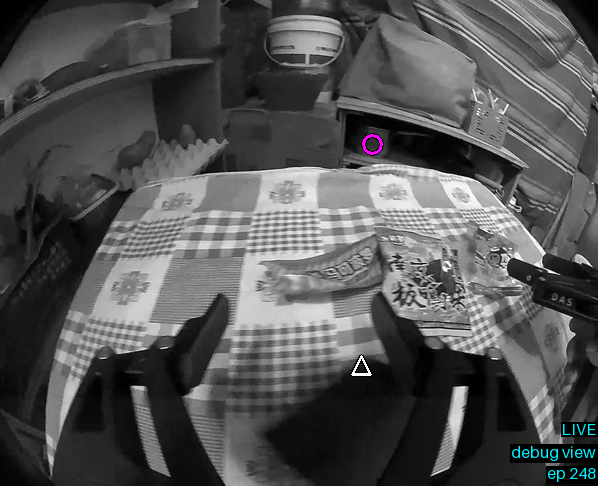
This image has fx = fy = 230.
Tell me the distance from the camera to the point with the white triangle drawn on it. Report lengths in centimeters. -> 15
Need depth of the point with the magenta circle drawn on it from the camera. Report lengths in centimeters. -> 77
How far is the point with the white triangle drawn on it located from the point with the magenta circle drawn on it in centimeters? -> 79
